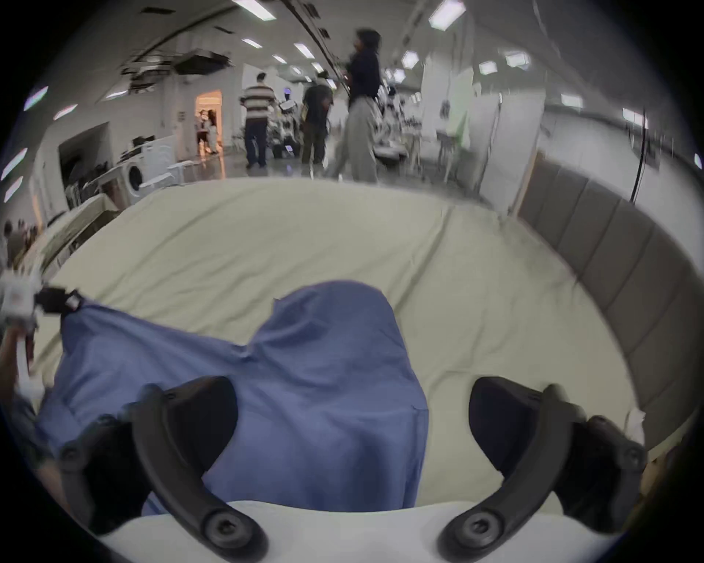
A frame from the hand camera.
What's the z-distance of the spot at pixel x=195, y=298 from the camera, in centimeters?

26.2 cm

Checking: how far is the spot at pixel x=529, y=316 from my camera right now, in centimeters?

29.7 cm

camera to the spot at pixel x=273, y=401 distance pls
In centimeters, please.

17.0 cm

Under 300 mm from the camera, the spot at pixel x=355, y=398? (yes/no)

yes

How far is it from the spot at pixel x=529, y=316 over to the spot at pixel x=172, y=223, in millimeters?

893 mm

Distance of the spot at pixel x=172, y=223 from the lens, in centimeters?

43.8 cm

